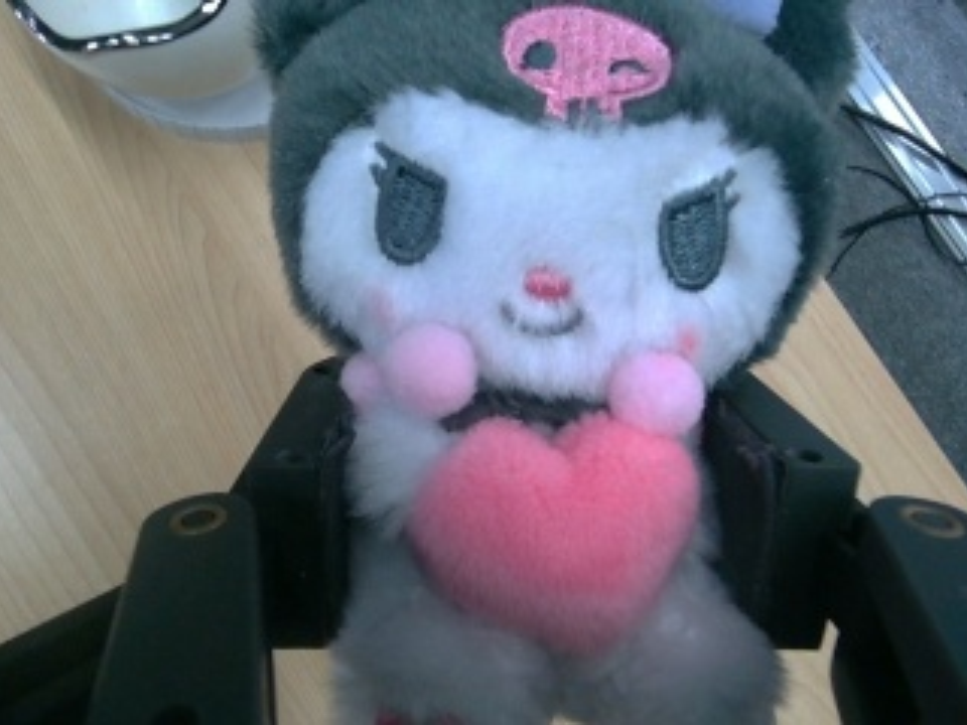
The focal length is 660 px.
I'm curious how wide the pink heart is. Answer in cm. Round it. Write numbers in words.
three centimetres
What is the distance between the camera and the plush toy? Answer in cm. Round it. Write numbers in words.
seven centimetres
